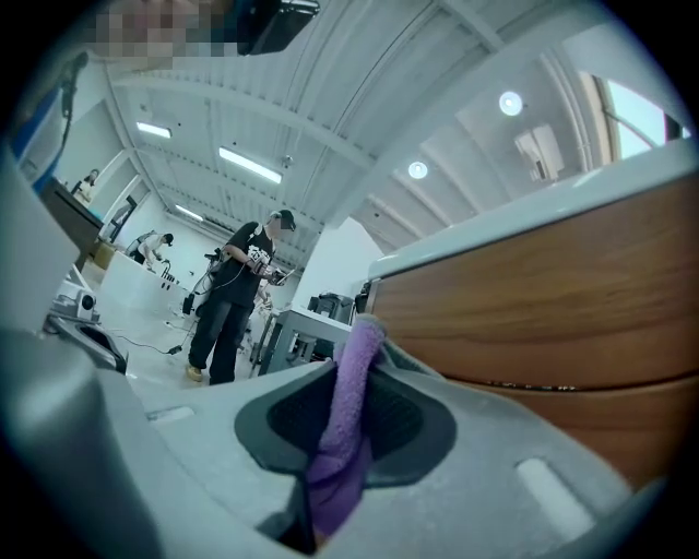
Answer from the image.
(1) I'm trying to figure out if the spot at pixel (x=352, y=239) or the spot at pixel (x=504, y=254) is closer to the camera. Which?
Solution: The closer one is the spot at pixel (x=504, y=254).
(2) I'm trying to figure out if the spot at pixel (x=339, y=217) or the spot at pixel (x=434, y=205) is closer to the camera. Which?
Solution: The closer one is the spot at pixel (x=339, y=217).
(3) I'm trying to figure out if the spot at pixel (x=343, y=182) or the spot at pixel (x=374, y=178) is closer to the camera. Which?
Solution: The closer one is the spot at pixel (x=374, y=178).
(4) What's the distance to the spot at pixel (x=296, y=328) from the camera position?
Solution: That's 0.79 meters.
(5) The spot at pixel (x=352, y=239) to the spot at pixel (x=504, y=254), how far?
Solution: Close to 4.37 meters.
